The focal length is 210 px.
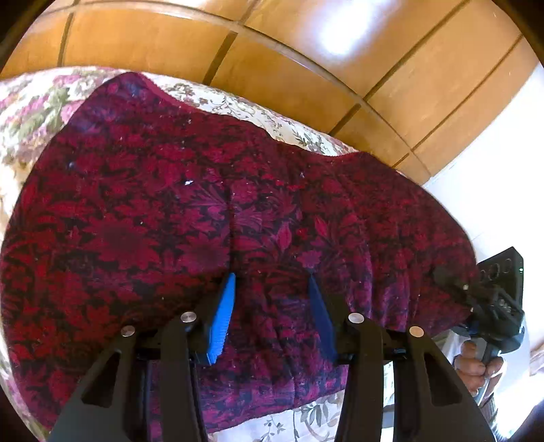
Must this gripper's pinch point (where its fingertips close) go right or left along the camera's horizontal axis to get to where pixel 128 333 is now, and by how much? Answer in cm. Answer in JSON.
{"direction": "left", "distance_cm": 5.6}

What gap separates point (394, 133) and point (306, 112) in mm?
339

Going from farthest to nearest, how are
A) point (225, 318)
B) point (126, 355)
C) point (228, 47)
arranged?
point (228, 47) > point (225, 318) > point (126, 355)

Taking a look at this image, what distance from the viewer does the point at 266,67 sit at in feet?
1.17

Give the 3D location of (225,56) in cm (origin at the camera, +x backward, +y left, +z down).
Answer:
(-31.6, 9.5, -34.1)

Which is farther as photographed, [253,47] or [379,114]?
[379,114]

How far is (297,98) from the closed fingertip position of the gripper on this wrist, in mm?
464

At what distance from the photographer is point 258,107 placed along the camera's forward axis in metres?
0.36

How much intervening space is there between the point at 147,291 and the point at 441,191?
1208 millimetres

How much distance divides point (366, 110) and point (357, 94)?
68 millimetres

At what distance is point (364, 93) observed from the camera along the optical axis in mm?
439

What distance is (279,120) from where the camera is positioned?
0.38m

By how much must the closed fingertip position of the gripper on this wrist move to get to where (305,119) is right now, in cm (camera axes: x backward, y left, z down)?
(-36.8, -8.9, -31.1)

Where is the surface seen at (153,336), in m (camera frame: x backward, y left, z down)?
(-0.065, 0.047, 0.045)

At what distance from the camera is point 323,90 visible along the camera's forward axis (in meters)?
0.43

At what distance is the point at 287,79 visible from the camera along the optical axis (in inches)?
15.43

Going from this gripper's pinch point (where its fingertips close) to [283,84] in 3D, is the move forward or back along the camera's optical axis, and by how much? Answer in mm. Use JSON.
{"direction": "forward", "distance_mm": 270}

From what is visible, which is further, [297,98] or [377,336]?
[297,98]

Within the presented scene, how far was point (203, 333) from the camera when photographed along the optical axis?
6.8 centimetres

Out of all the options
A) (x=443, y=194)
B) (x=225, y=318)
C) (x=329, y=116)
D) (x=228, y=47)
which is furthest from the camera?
(x=443, y=194)

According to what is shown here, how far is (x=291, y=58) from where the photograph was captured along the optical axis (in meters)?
0.34

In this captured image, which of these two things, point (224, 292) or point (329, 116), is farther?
point (329, 116)

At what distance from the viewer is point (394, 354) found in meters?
0.06

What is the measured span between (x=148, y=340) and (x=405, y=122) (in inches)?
30.70

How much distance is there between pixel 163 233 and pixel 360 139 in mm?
657

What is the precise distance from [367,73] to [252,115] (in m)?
0.34

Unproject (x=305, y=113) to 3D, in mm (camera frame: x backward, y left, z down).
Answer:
(-482, -88, -285)
